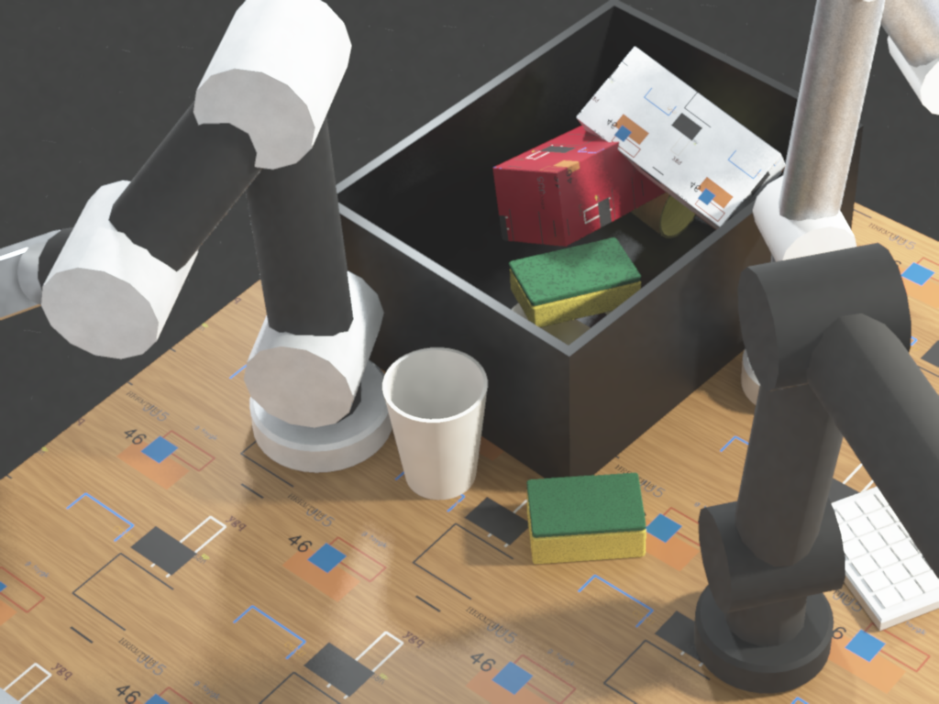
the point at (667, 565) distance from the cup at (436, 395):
0.25m
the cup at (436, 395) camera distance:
1.95m
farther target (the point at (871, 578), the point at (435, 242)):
The point at (435, 242)
